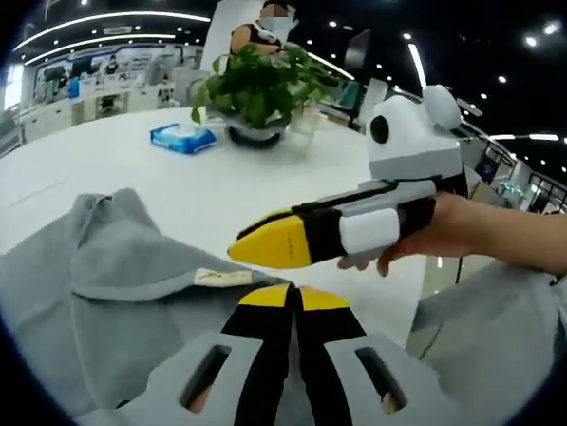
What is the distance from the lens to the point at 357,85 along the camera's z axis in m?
1.435

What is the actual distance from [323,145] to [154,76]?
122.41 inches

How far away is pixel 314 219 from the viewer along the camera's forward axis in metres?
0.105

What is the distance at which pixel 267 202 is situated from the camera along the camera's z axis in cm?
34.3

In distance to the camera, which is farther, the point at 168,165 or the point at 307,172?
the point at 307,172

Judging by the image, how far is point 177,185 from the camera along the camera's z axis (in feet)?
1.047

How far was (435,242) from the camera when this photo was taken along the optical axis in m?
0.132

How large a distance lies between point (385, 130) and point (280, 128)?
1.286ft

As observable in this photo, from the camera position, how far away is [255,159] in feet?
1.551

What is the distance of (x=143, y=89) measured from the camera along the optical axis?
5.470 feet

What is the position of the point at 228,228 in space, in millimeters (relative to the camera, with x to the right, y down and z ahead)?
(-75, 22, 269)

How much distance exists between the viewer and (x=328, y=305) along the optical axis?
8.9cm

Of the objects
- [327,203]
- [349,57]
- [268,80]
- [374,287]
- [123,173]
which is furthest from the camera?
[349,57]

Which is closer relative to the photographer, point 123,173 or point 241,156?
point 123,173

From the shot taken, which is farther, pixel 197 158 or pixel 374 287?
pixel 197 158

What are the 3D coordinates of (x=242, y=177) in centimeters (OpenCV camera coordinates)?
(-8.2, -7.1, 39.4)

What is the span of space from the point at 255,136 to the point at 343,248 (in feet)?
1.534

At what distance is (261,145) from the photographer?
52.6 centimetres

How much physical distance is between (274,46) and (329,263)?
147.4cm

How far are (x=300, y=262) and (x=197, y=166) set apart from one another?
1.179ft

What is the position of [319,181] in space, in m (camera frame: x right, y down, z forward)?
(0.082, -0.073, 0.452)

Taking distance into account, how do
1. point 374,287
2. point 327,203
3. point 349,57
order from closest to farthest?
1. point 327,203
2. point 374,287
3. point 349,57

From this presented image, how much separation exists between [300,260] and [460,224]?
124 millimetres
